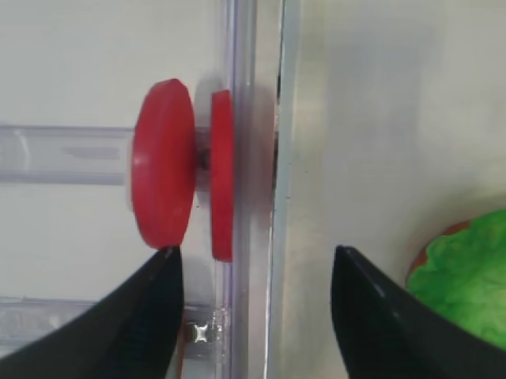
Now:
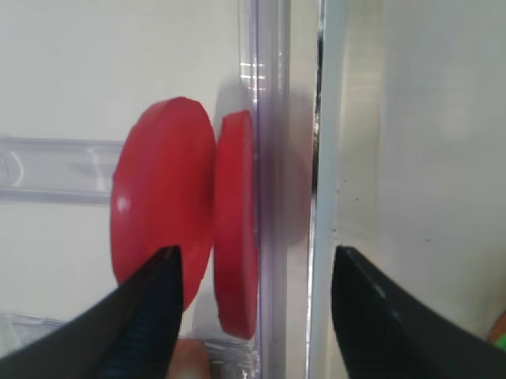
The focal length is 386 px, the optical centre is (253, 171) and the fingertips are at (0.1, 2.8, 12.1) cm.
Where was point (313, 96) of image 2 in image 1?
[273, 89]
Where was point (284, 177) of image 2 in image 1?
[250, 154]
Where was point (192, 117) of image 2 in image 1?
[182, 99]
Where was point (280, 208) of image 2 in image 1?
[246, 181]
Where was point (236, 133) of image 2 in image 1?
[223, 107]
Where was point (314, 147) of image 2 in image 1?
[275, 128]
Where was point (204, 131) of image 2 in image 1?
[189, 113]
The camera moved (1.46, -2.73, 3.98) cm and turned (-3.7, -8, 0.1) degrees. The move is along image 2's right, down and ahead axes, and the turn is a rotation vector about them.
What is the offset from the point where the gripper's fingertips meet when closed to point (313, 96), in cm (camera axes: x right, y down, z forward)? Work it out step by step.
In image 1: (273, 89)
Lens distortion: small
Corrected for the turn = (273, 89) rotated by (3.7, 8, -0.1) degrees = (328, 61)
Disparity in y = 61 - 96 = -35 px
Pixels from centre = 61 - 171 = -110 px
Depth = (focal length * move down - pixels from centre * move ahead) / disparity = (386 * (-2.73) - (-110) * 3.98) / (-35) = (-1053.78 - (-437.8)) / (-35) = -615.98 / (-35) = 17.6 cm
Right of the camera = (x - centre x) * depth / focal length = (313 - 253) * 17.6 / 386 = 2.7 cm
Down from the camera = (y - centre y) * depth / focal length = (96 - 171) * 17.6 / 386 = -3.4 cm
Offset = (right, down, depth) - fingertips = (2.7, -3.4, 17.6) - (0.1, 2.8, 12.1) = (2.6, -6.2, 5.5) cm
Would the fingertips close on that exact spot? no
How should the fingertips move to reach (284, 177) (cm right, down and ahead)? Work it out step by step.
In image 1: (250, 154)
Lens distortion: small
Corrected for the turn = (250, 154) rotated by (3.7, 8, -0.1) degrees = (304, 129)
Disparity in y = 129 - 177 = -48 px
Pixels from centre = 129 - 171 = -42 px
Depth = (focal length * move down - pixels from centre * move ahead) / disparity = (386 * (-2.73) - (-42) * 3.98) / (-48) = (-1053.78 - (-167.16)) / (-48) = -886.62 / (-48) = 18.5 cm
Right of the camera = (x - centre x) * depth / focal length = (284 - 253) * 18.5 / 386 = 1.5 cm
Down from the camera = (y - centre y) * depth / focal length = (177 - 171) * 18.5 / 386 = 0.3 cm
Offset = (right, down, depth) - fingertips = (1.5, 0.3, 18.5) - (0.1, 2.8, 12.1) = (1.4, -2.5, 6.4) cm
Would the fingertips close on that exact spot? no
